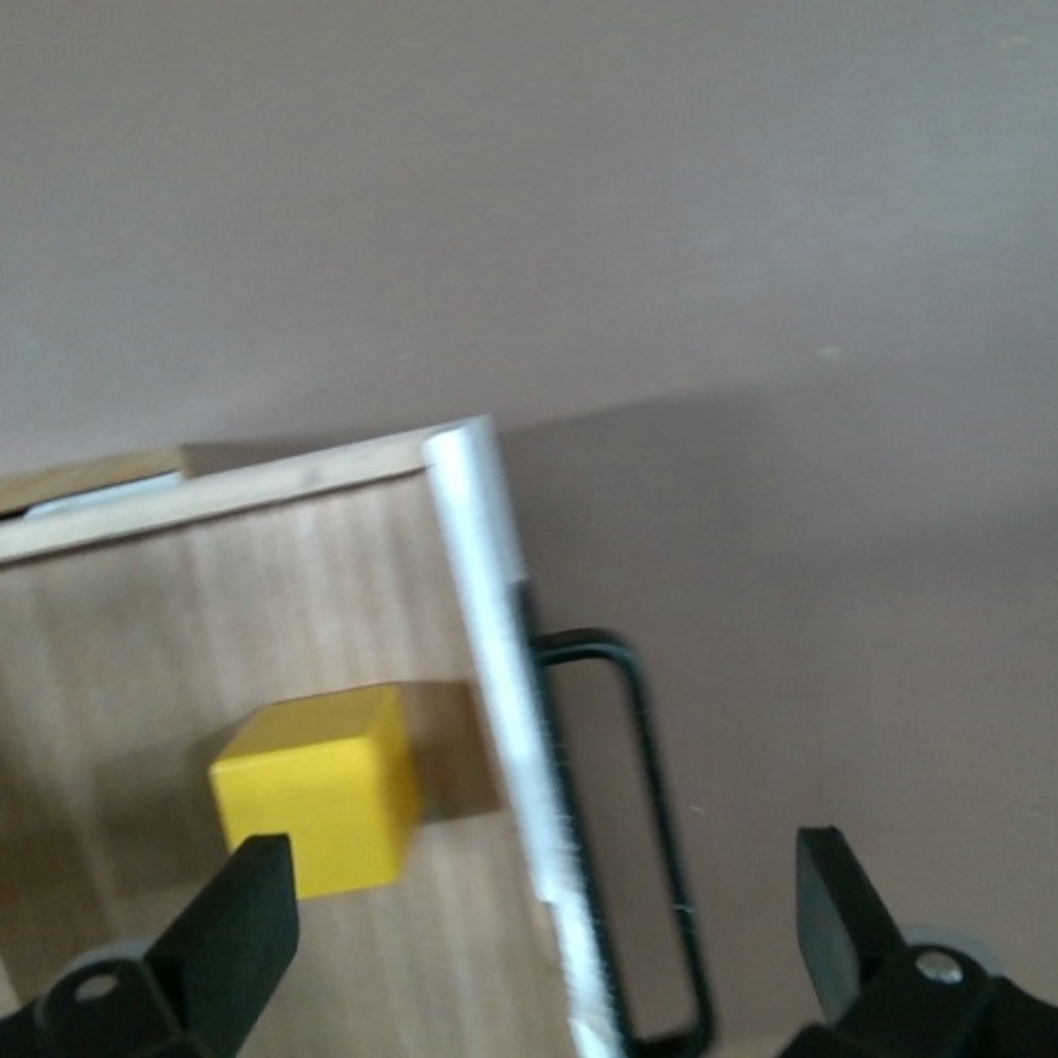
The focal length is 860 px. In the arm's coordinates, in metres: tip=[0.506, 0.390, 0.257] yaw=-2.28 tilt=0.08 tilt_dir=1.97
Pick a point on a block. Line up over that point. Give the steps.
Block: at (316, 785)
Going straight down, the gripper lands at: (576, 658)
Error right in the image ≈ -0.080 m
Error up in the image ≈ -0.034 m
Image right, in the arm's axes = (cos(yaw), sin(yaw)) = (cos(-2.28), sin(-2.28)) = (-0.651, -0.759)
Image up, in the arm's axes = (-sin(yaw), cos(yaw)) = (0.759, -0.651)
Move = error right × image right + error up × image up = -0.080 × (-0.651, -0.759) + (-0.034) × (0.759, -0.651) = (0.026, 0.083) m
Target = tip + move = (0.506, 0.390) + (0.026, 0.083) = (0.532, 0.473) m
Distance to move = √(0.026² + 0.083²) = 0.087 m
Lined up before the move (within 0.02 m)? 0.087 ≥ 0.02, so no
